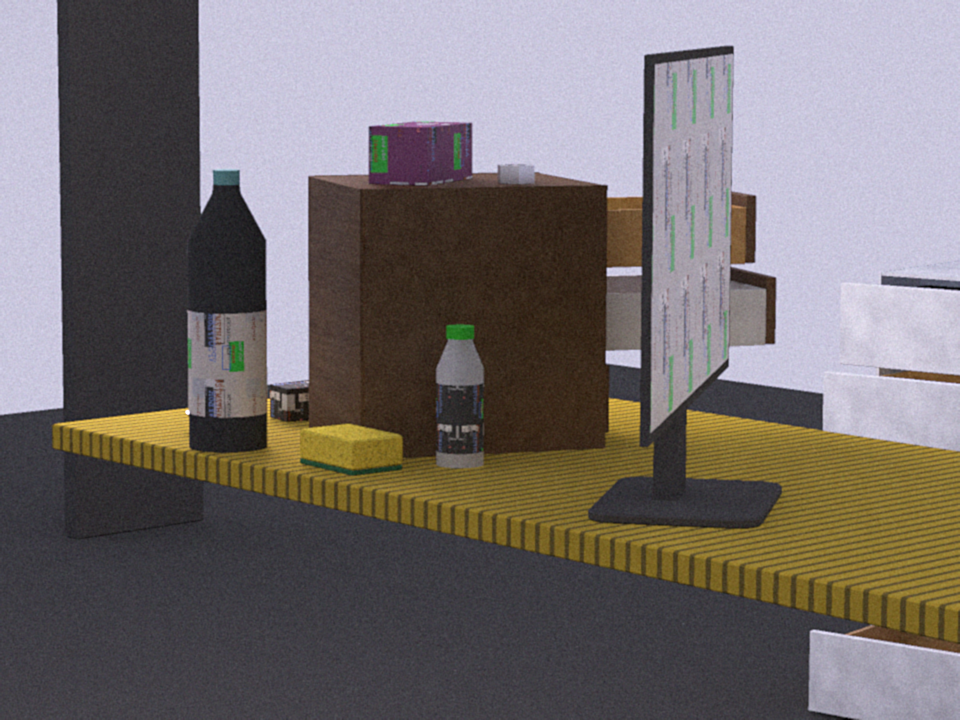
So how far away from us is the nut at <515, 173> in this picture?
A. 2.1 m
B. 3.1 m
B
Report the point-to-point distance between the box at <419, 153> and the bottle at <227, 324>.
A. 0.2 m
B. 0.3 m
B
Between point <539, 528> and the nut at <515, 173>, how far is it?
A. 0.4 m
B. 0.6 m
B
Now find how far point <324, 329> is from point <534, 433>. Roughly is fine.
0.3 m
How far from point <699, 420> is point <473, 407>?
A. 0.4 m
B. 0.3 m
A
The box at <419, 153> — depth?
A. 5.2 m
B. 3.1 m
B
